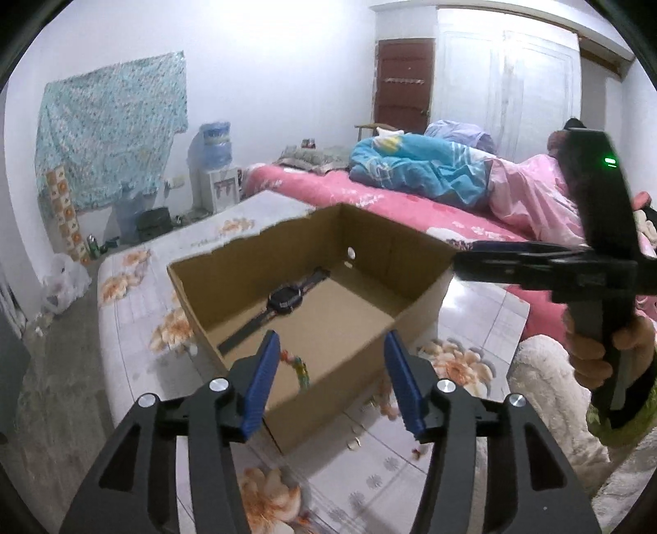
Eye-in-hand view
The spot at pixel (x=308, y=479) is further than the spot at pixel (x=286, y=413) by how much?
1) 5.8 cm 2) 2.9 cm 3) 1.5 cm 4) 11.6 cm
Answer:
2)
